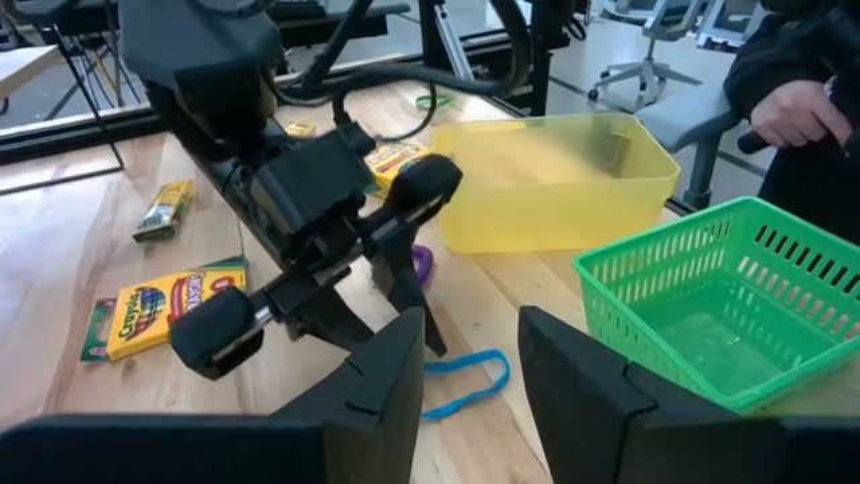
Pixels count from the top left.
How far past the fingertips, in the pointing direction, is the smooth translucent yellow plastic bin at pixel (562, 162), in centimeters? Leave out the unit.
34.3
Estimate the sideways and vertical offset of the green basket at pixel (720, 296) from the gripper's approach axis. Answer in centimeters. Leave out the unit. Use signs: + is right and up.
[19.4, -8.3]
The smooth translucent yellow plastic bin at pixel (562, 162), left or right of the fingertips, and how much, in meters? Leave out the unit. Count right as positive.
0.118
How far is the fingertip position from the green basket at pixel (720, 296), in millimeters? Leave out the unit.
278
